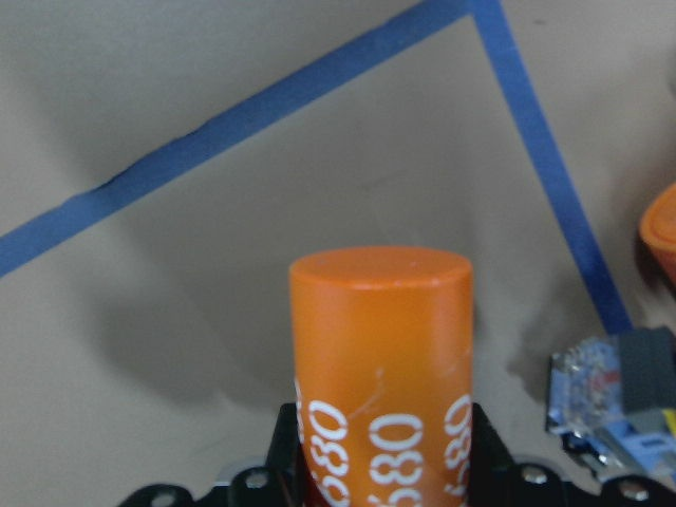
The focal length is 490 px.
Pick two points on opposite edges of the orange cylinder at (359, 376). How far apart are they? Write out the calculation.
Real span ≈ 4.4 cm
Edges: (295, 376), (471, 376)
Span in the image = 471 - 295 = 176 px
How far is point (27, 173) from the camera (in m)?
0.15
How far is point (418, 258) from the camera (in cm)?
13.2
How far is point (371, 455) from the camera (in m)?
0.11
